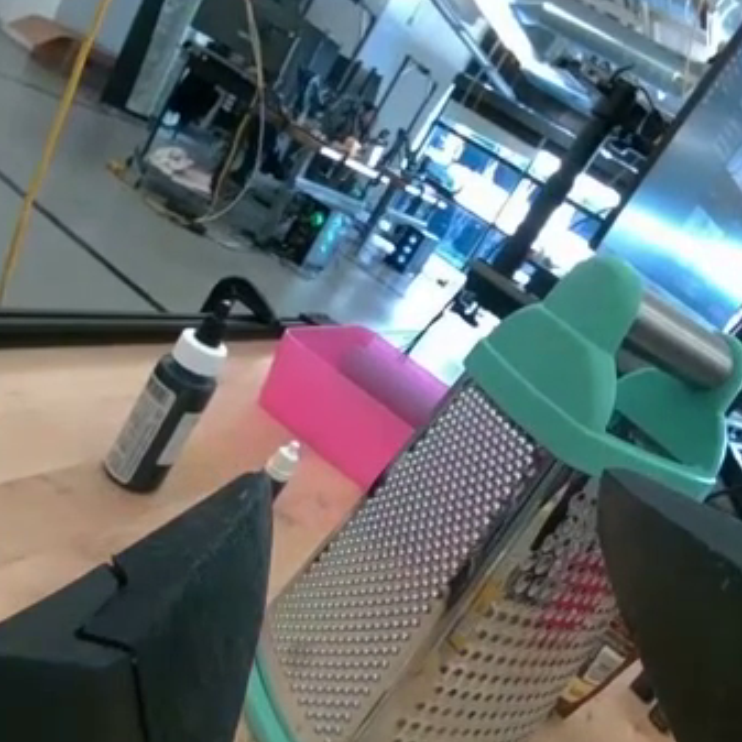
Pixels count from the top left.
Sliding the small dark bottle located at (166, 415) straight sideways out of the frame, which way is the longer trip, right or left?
right
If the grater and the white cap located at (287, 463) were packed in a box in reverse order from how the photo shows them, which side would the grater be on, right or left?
left
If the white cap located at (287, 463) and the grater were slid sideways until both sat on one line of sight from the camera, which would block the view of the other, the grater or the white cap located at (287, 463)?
the grater
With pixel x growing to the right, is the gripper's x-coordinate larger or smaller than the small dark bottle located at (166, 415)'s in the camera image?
larger
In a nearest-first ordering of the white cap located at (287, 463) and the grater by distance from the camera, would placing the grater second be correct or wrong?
wrong
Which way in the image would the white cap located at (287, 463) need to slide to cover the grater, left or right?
right
